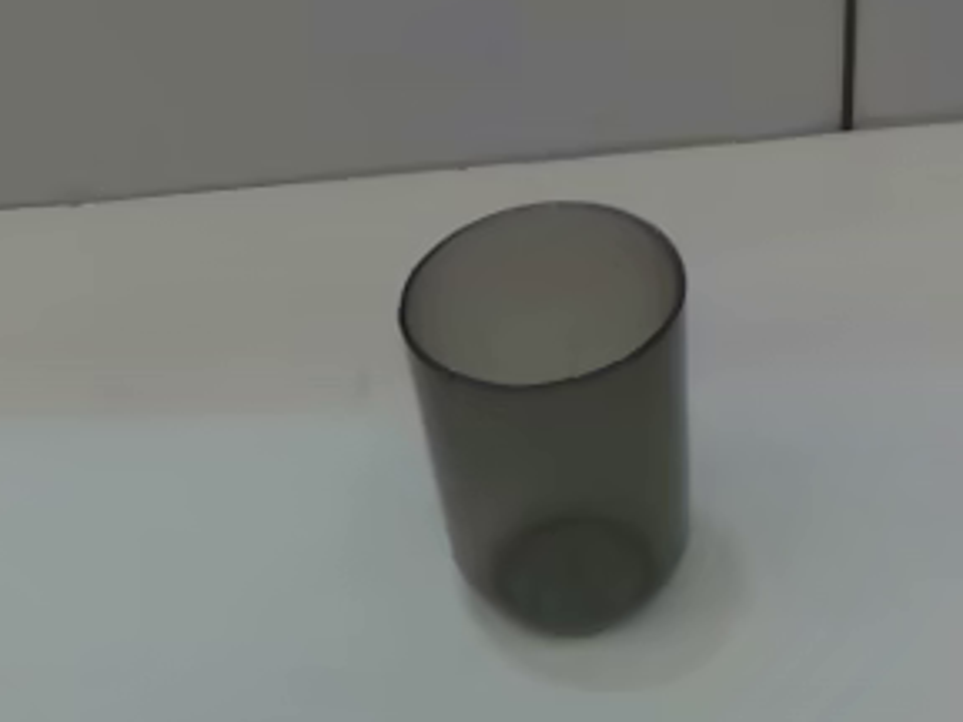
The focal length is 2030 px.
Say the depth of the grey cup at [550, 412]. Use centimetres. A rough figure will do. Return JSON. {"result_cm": 48}
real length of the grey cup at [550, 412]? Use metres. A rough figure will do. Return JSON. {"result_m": 0.12}
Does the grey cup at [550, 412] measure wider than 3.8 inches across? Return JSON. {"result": false}
